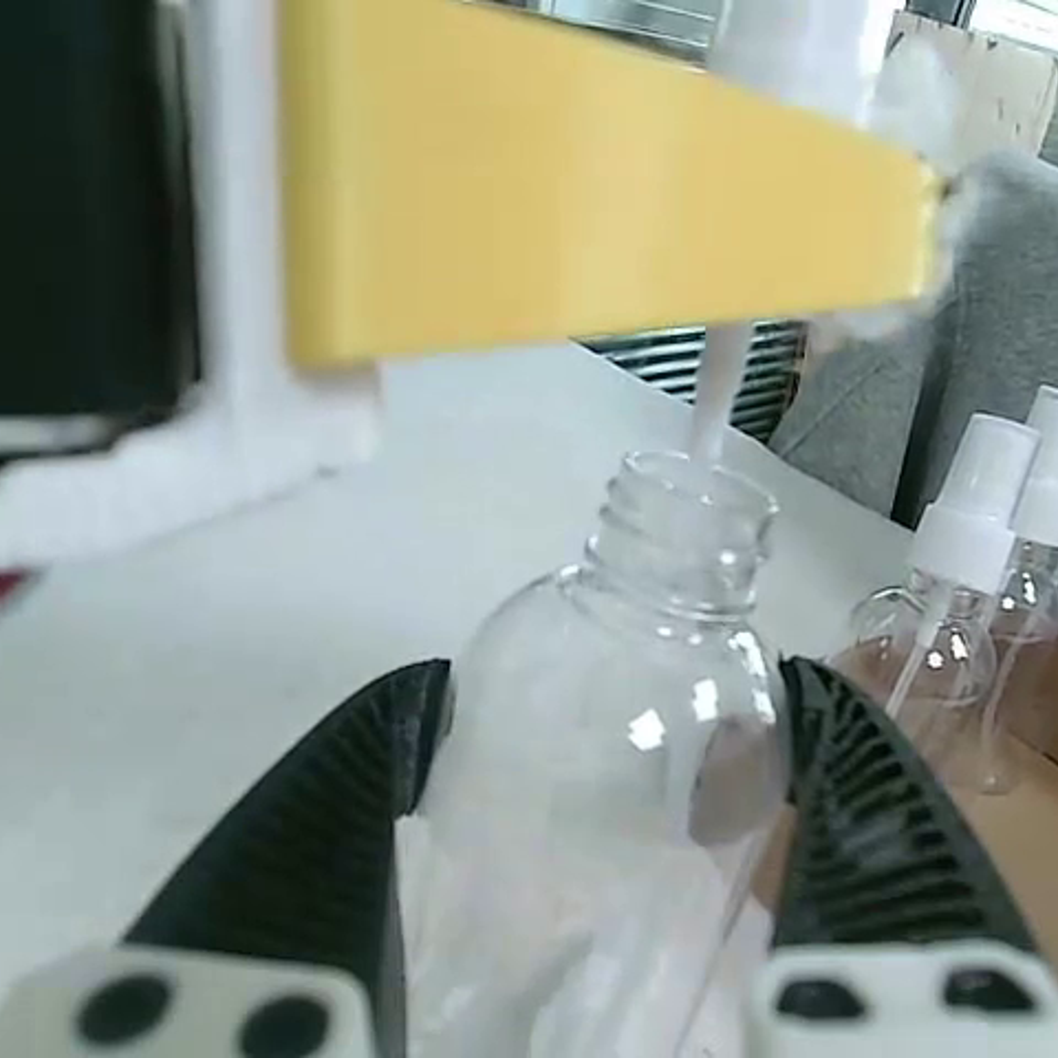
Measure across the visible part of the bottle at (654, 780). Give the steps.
Physical size ≈ 4.2 cm
Endpoints: (447, 729), (776, 811)
Size in pixels = sqrt((776 - 447)^2 + (811 - 729)^2) = 339 px
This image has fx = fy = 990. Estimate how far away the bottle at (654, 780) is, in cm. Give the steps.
Depth = focal length * physical size / size in pixels = 990 * 4.2 / 339 = 12.3 cm
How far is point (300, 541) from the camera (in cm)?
39.3
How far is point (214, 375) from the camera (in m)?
0.059
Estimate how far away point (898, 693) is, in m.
0.290
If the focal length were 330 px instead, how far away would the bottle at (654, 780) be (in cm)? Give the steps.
Depth = focal length * physical size / size in pixels = 330 * 4.2 / 339 = 4.1 cm
